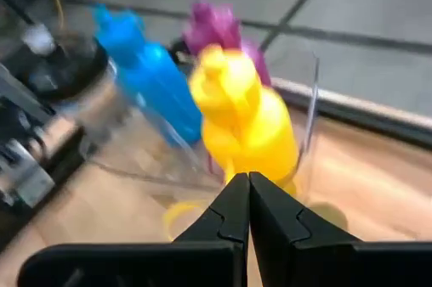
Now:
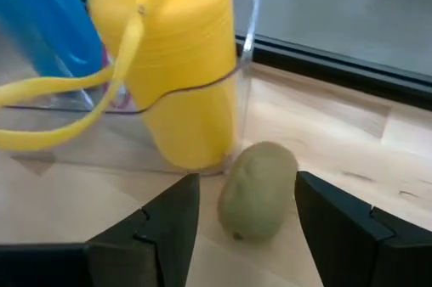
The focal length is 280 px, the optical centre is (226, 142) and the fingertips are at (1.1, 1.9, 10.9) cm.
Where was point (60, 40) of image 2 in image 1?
[176, 118]
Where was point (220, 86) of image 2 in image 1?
[288, 177]
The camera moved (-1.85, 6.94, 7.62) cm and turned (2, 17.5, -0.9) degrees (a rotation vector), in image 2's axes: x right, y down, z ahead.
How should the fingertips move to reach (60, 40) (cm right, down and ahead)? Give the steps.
Match in image 1: (176, 118)
Lens distortion: small
Corrected for the turn = (176, 118) rotated by (-2, -17.5, 0.9) degrees = (80, 124)
Shift in y = 124 - 40 = 84 px
Pixels from centre = 124 - 142 = -18 px
Depth = (focal length * move down - pixels from centre * move ahead) / shift = (280 * 6.94 - (-18) * 7.62) / 84 = (1943.2 - (-137.16)) / 84 = 2080.36 / 84 = 24.8 cm
Right of the camera ≈ -14.9 cm
Down from the camera ≈ -9.2 cm
Offset = (right, down, depth) - fingertips = (-14.9, -9.2, 24.8) - (1.1, 1.9, 10.9) = (-16.0, -11.1, 13.9) cm
Between the fingers? no
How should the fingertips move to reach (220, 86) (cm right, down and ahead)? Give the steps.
Match in image 1: (288, 177)
Lens distortion: small
Corrected for the turn = (288, 177) rotated by (-2, -17.5, 0.9) degrees = (201, 187)
Shift in y = 187 - 86 = 101 px
Pixels from centre = 187 - 142 = 45 px
Depth = (focal length * move down - pixels from centre * move ahead) / shift = (280 * 6.94 - 45 * 7.62) / 101 = (1943.2 - 342.9) / 101 = 1600.3 / 101 = 15.8 cm
Right of the camera = (x - centre x) * depth / focal length = (220 - 226) * 15.8 / 280 = -0.3 cm
Down from the camera = (y - centre y) * depth / focal length = (86 - 142) * 15.8 / 280 = -3.2 cm
Offset = (right, down, depth) - fingertips = (-0.3, -3.2, 15.8) - (1.1, 1.9, 10.9) = (-1.4, -5.1, 4.9) cm
Between the fingers? no
